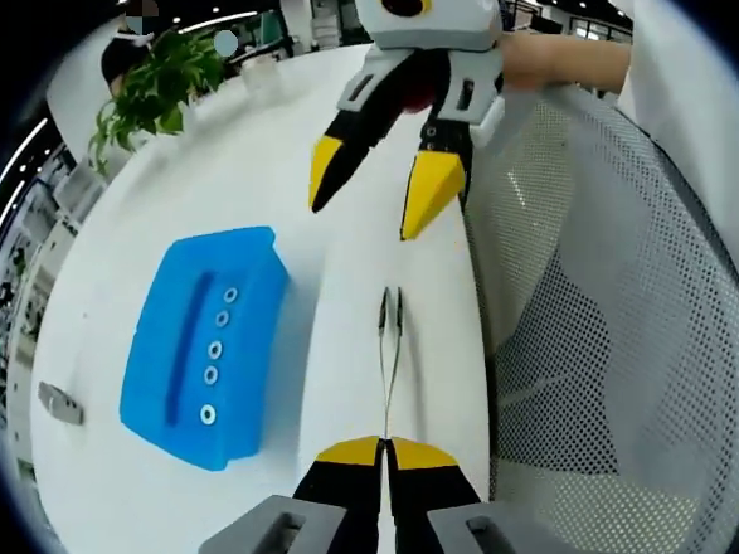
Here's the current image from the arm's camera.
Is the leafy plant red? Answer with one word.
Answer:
No
Distance of the tweezers at (x=383, y=319) relative to the spot at (x=239, y=379)?
Answer:
0.108 metres
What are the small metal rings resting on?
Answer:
The small metal rings are resting on the blue plastic block.
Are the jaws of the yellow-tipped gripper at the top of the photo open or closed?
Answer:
The jaws of the gripper at the top are open.
